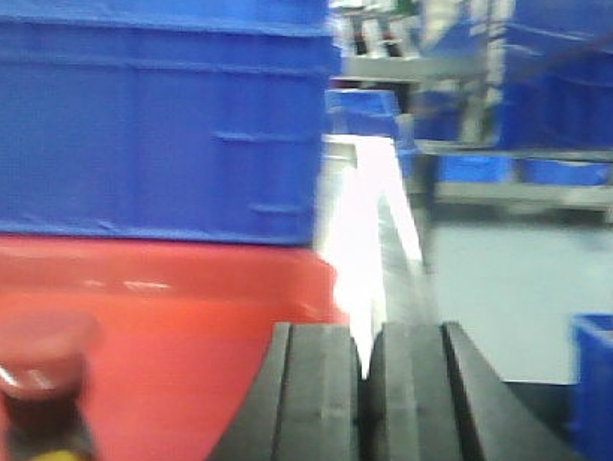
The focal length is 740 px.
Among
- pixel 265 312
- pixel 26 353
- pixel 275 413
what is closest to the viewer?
pixel 275 413

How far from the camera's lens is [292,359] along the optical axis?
104mm

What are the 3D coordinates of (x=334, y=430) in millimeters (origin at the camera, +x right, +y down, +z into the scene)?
(3, 23, 88)

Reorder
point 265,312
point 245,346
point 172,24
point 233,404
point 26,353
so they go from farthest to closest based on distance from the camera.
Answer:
point 172,24, point 265,312, point 245,346, point 233,404, point 26,353

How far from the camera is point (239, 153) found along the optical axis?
541 millimetres

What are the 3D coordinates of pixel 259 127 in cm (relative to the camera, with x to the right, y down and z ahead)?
(-3.4, -7.4, 53.4)

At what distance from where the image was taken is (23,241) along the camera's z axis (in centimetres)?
47.7

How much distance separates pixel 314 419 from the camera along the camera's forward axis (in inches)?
3.53

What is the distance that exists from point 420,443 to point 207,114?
0.468 metres

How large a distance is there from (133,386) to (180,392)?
0.91 inches

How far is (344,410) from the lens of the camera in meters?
0.091

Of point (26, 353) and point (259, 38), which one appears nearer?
point (26, 353)

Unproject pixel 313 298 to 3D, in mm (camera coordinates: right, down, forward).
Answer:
(5, 42, 459)

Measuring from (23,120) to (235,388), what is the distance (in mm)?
285

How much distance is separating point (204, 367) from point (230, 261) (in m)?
0.087

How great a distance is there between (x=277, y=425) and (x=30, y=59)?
0.499 m

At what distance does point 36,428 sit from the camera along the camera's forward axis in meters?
0.256

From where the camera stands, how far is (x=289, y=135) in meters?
0.535

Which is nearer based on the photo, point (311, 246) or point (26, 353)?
point (26, 353)

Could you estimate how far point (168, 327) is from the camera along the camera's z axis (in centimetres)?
43.6

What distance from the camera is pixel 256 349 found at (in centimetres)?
41.3

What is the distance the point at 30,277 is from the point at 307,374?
410mm

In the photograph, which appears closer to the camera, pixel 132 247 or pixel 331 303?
pixel 331 303
